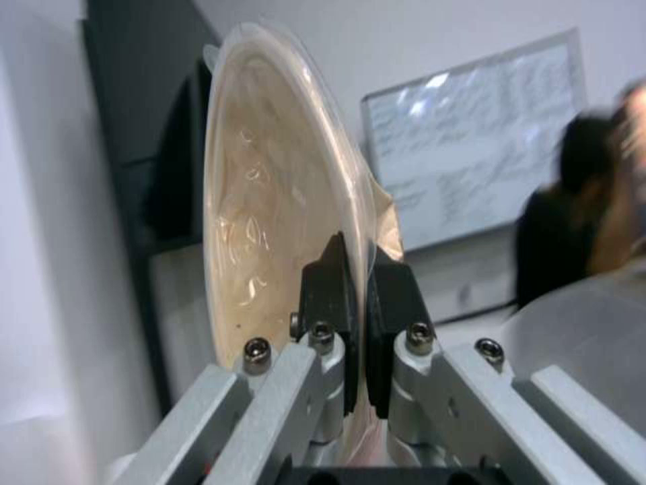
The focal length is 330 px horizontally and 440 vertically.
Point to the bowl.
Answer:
(269, 222)

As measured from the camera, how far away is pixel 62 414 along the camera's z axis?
2.142 ft

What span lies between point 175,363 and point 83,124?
21.12 inches

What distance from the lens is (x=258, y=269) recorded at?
0.20 m

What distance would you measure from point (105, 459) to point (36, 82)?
2.109ft

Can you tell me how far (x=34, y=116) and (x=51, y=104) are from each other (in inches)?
2.12

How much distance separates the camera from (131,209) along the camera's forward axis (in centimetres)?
71.3

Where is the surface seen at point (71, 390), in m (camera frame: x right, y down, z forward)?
(-0.525, 0.225, 0.680)

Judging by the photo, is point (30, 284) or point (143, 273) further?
point (143, 273)

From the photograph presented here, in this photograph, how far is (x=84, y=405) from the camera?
2.308 feet

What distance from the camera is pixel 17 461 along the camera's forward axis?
0.59 metres

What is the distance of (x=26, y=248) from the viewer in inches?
24.93

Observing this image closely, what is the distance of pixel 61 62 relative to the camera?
0.78 meters

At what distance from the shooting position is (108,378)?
776 mm

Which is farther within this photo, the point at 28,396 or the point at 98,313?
the point at 98,313

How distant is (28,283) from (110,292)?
0.642ft

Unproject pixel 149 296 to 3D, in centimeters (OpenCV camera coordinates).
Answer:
(-43.4, 9.4, 81.8)
